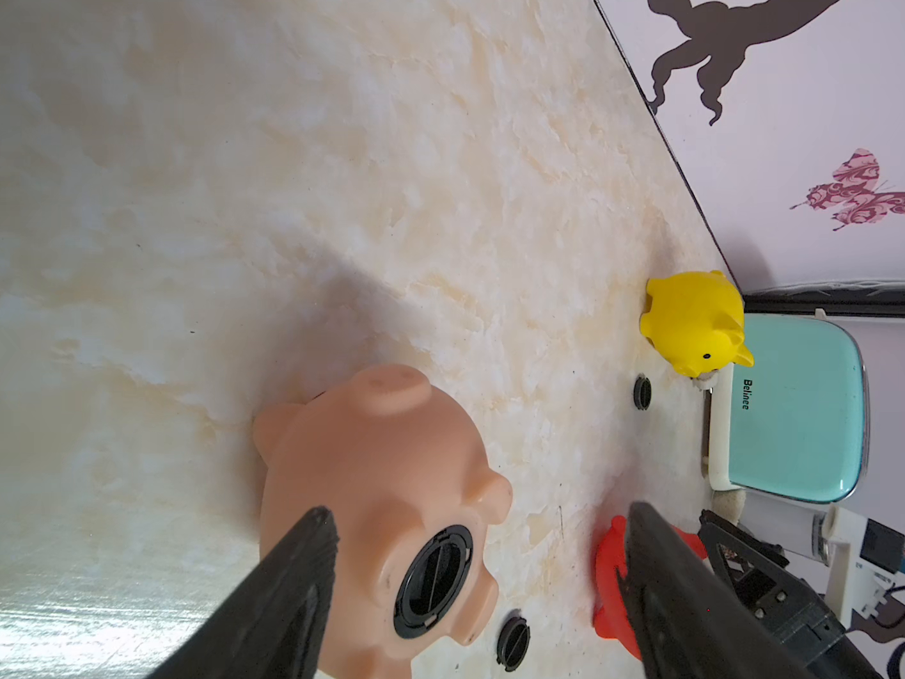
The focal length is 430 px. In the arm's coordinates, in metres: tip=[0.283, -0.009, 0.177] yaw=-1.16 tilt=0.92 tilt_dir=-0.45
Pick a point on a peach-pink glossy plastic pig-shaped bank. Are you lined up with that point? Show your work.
Peach-pink glossy plastic pig-shaped bank: at (378, 454)
Spot straight below the gripper: (238, 416)
Offset right in the image: about 0.024 m
Offset up in the image: about -0.005 m
Image right, in the arm's axes = (cos(yaw), sin(yaw)) = (cos(-1.16), sin(-1.16)) = (0.399, -0.917)
Image up, in the arm's axes = (-sin(yaw), cos(yaw)) = (0.917, 0.399)
Move = offset right * image right + offset up * image up = 0.024 * (0.399, -0.917) + (-0.005) * (0.917, 0.399) = (0.005, -0.024) m
Goal = tip + move = (0.283, -0.009) + (0.005, -0.024) = (0.288, -0.033) m
Distance to move = sqrt(0.005^2 + (-0.024)^2) = 0.025 m
Lined up (within 0.02 m)? 0.025 >= 0.02, so no
